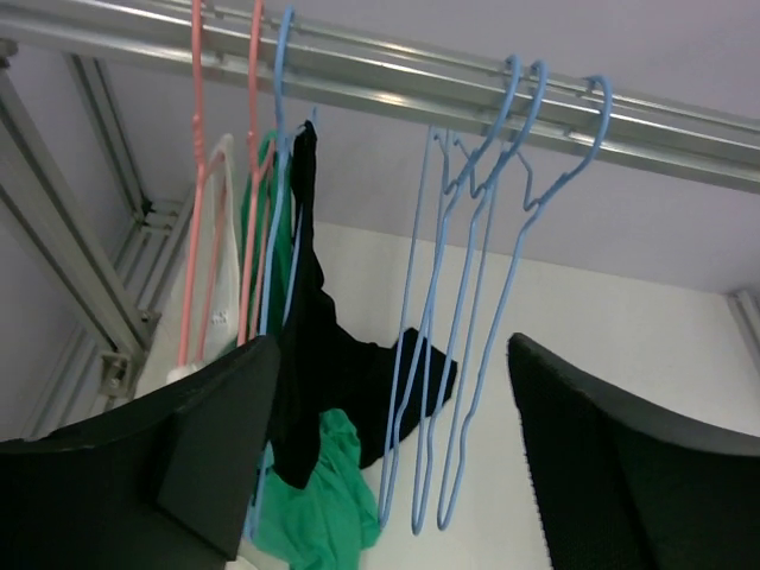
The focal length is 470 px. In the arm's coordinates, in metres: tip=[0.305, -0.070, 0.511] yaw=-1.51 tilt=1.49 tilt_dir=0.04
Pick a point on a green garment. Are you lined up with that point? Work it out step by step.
Green garment: pixel (317, 527)
Spot straight below the gripper: (310, 530)
Gap right in the image ≈ 0.007 m
Gap up in the image ≈ 0.004 m
Image right, in the arm's axes = (cos(yaw), sin(yaw)) = (cos(-1.51), sin(-1.51)) = (0.061, -0.998)
Image up, in the arm's axes = (-sin(yaw), cos(yaw)) = (0.998, 0.061)
Move = gap right · image right + gap up · image up = 0.007 · (0.061, -0.998) + 0.004 · (0.998, 0.061) = (0.004, -0.007) m
Target = tip + move = (0.305, -0.070) + (0.004, -0.007) = (0.309, -0.077) m
Distance to move = √(0.004² + (-0.007)²) = 0.008 m
Lined up (within 0.02 m)? 0.008 < 0.02, so yes
